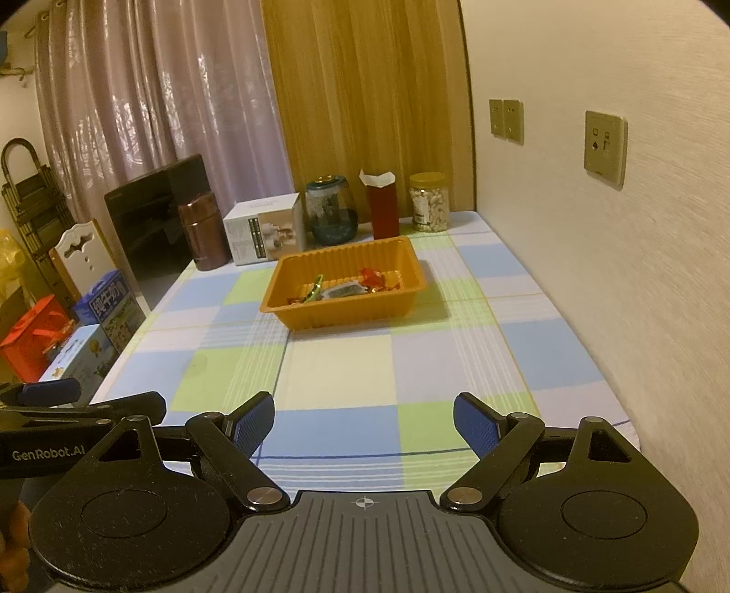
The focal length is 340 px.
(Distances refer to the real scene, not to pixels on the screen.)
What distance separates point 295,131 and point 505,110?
0.53 meters

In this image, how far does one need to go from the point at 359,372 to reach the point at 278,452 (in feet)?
0.54

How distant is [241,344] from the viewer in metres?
0.58

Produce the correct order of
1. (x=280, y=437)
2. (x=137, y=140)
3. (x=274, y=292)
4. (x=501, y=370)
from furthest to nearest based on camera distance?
1. (x=137, y=140)
2. (x=274, y=292)
3. (x=501, y=370)
4. (x=280, y=437)

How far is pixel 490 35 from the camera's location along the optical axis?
514 millimetres

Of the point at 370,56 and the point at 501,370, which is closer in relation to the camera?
the point at 501,370

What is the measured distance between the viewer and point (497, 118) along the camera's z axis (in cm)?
62.5

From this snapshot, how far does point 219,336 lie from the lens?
0.61m

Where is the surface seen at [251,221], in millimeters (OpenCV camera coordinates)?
(-275, -229, 779)

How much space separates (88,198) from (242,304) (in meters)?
1.91

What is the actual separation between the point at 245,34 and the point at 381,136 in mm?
1173

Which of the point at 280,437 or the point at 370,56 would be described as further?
the point at 370,56

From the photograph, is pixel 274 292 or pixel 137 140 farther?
pixel 137 140

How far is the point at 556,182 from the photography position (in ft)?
1.51

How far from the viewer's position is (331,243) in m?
0.85

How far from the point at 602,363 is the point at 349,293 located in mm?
440

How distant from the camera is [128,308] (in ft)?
3.36

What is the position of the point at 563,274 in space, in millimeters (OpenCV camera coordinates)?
(331, -68, 500)

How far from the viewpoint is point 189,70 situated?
1283mm

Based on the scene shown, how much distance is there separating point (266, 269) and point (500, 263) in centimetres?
54.4

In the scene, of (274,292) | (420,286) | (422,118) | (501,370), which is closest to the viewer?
(501,370)

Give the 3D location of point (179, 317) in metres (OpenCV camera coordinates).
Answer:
(-0.411, 0.004, 0.682)

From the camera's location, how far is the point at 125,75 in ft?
3.90
